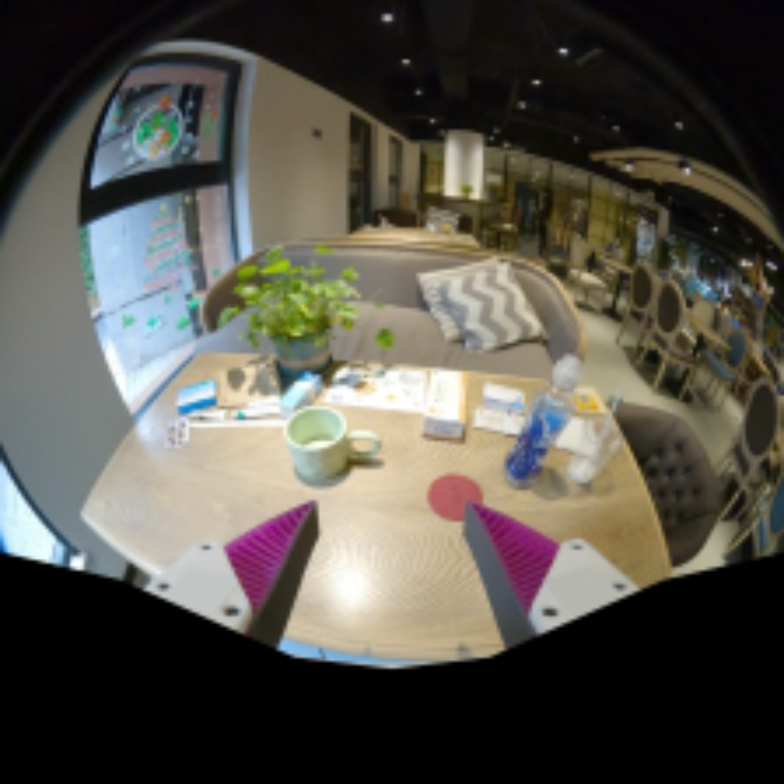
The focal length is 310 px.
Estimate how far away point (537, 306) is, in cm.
136.6
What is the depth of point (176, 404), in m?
0.611
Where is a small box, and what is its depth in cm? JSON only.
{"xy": [446, 411], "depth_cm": 55.9}
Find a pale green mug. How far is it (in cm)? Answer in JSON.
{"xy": [327, 432], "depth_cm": 53.4}
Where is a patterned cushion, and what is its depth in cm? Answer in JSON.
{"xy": [491, 313], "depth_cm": 130.0}
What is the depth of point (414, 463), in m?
0.524
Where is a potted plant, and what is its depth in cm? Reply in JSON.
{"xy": [292, 306], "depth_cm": 58.2}
